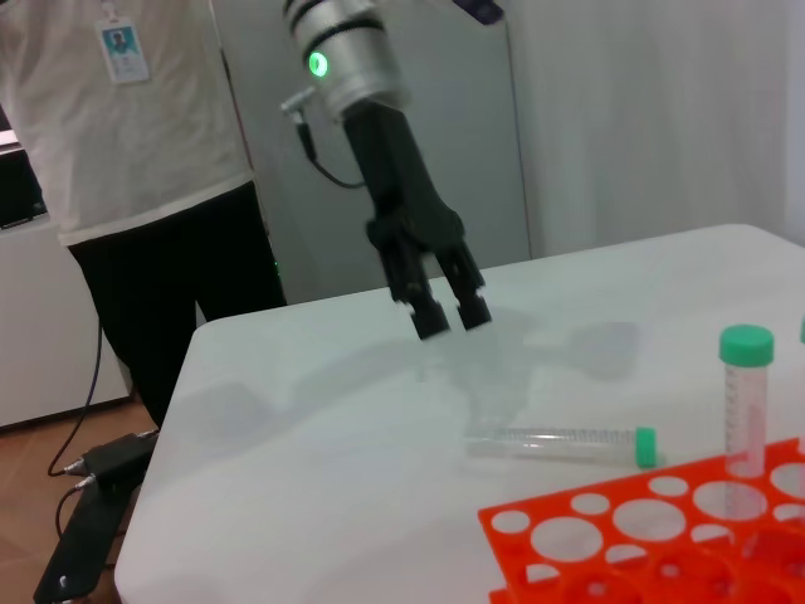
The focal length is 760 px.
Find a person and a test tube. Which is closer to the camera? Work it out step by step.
Person: pixel (138, 139), depth ≈ 121.0 cm
Test tube: pixel (561, 443), depth ≈ 50.0 cm
Compare the depths: 50.0 < 121.0
Closer to the camera: test tube
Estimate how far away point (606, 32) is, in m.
1.235
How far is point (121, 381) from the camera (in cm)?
216.7
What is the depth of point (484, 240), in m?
2.098
